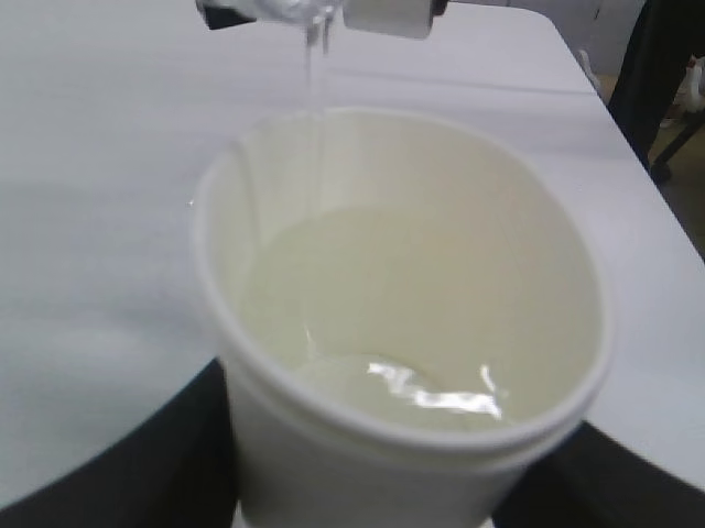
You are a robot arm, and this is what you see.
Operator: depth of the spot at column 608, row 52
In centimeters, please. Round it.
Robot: Looks like 162cm.
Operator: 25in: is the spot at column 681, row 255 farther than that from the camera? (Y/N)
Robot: N
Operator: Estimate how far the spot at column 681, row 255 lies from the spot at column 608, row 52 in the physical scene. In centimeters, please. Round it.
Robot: Estimated: 159cm.
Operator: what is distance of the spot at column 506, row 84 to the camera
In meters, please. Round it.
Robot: Approximately 0.38m.
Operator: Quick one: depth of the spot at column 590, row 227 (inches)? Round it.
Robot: Roughly 11in from the viewpoint.
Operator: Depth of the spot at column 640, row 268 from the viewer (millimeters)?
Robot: Looks like 247mm.
